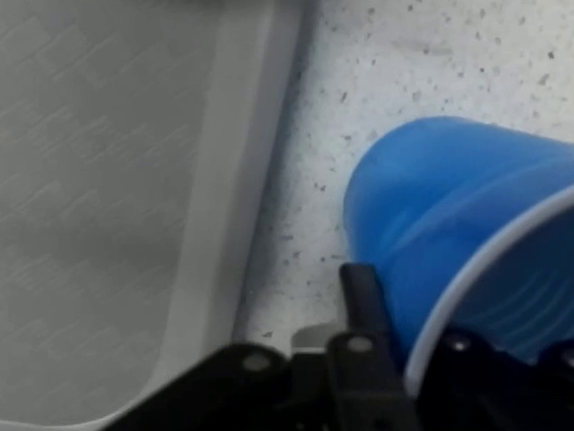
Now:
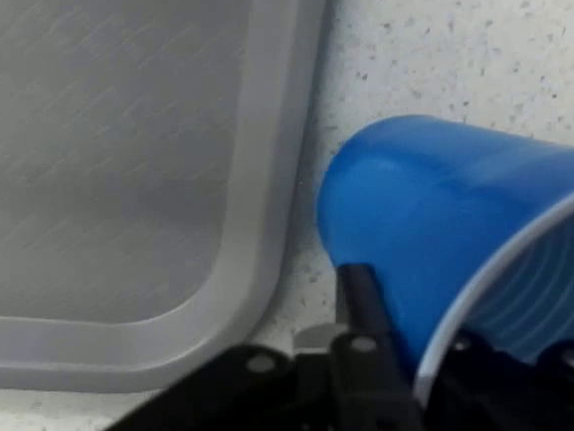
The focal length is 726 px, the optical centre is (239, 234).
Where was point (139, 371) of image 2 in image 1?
out of view
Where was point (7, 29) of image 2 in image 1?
out of view
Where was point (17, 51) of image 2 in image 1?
out of view
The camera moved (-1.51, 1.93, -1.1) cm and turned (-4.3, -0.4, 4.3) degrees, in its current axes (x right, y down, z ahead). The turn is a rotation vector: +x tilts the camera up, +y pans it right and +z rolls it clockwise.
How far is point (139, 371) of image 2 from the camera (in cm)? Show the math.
Match in image 1: out of view, so can't triangulate
Depth ≈ 26.6 cm
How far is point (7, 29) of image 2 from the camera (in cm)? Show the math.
Match in image 1: out of view, so can't triangulate
Depth ≈ 22.2 cm
